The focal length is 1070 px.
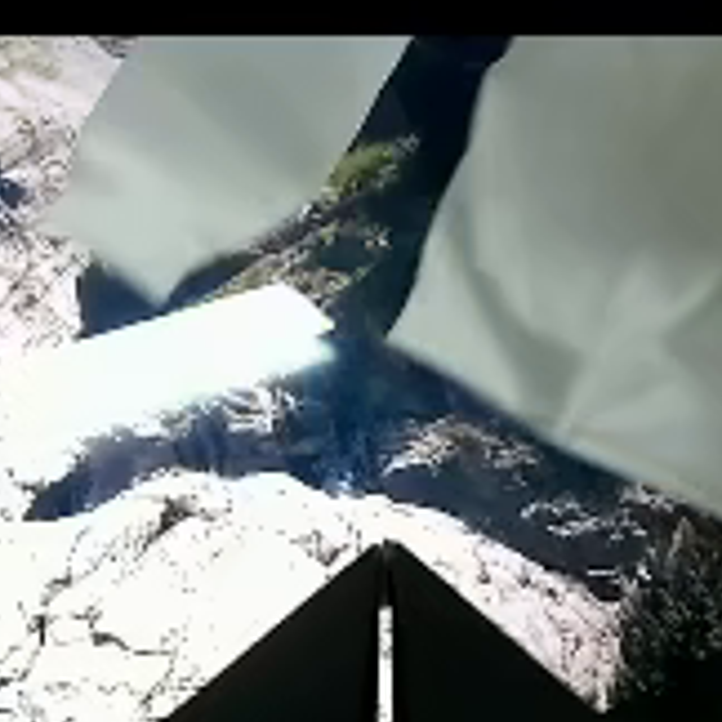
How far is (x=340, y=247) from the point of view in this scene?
2.106ft

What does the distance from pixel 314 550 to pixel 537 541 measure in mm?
123

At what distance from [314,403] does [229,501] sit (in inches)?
2.97

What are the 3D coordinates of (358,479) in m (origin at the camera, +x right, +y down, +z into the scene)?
(-0.001, 0.063, 0.566)

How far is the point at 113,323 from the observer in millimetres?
577

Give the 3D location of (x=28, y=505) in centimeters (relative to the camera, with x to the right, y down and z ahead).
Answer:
(-16.2, 7.0, 51.7)

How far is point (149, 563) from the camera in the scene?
0.52m

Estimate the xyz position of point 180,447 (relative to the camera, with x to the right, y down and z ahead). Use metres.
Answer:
(-0.093, 0.045, 0.551)

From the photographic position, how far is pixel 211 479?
0.55m

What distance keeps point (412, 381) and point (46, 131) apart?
0.25 meters

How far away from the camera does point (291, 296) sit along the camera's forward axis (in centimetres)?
61.6

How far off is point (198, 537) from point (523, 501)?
17.8 centimetres

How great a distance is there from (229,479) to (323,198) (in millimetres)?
196

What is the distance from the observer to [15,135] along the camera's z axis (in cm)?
60.3

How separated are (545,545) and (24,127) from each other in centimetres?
37.0

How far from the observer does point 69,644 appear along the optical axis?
485 mm

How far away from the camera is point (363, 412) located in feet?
1.92

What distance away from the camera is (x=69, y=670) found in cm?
47.8
